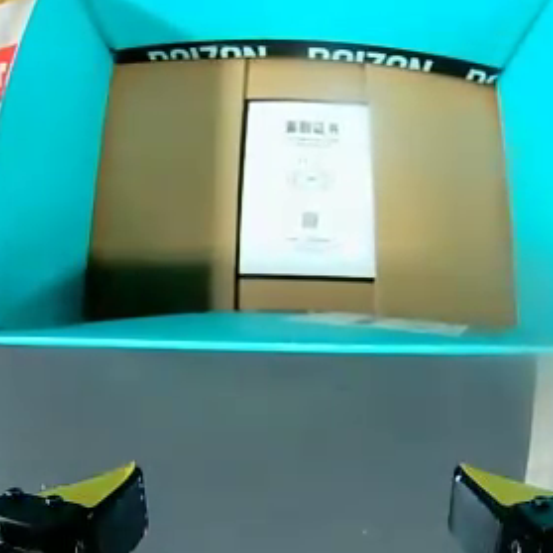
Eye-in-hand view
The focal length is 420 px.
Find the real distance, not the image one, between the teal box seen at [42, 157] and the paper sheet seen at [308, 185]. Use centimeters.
22.0
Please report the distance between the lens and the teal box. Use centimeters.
24.5
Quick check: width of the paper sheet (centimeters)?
11.1
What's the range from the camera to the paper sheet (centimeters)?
34.7
